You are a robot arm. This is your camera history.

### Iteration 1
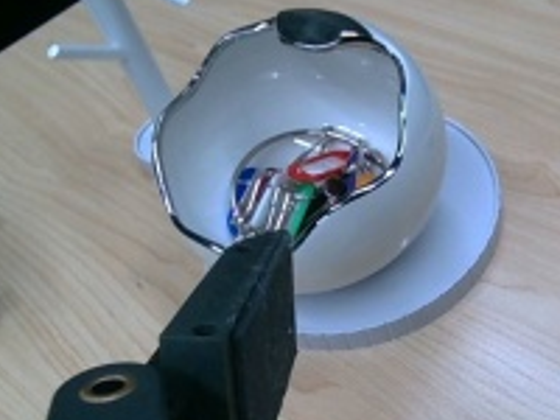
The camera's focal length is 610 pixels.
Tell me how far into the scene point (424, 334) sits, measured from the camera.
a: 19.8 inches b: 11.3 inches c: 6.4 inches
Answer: b
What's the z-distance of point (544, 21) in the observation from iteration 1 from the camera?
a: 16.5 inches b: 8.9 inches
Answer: a
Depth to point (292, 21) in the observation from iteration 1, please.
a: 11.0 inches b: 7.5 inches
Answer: a

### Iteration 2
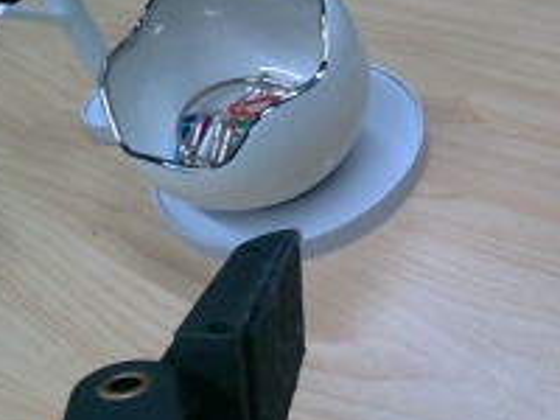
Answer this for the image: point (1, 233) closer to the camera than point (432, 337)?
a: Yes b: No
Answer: b
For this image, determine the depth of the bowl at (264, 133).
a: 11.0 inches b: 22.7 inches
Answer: a
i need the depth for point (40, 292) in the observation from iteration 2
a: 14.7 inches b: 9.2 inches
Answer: a
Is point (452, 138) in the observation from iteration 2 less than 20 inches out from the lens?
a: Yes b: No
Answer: a
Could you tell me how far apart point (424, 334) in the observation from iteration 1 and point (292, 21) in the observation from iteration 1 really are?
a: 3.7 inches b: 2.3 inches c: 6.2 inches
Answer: c
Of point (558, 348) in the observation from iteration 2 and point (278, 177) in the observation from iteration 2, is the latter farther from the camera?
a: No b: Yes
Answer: b
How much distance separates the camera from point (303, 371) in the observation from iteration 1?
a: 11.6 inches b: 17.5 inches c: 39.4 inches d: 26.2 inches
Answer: a
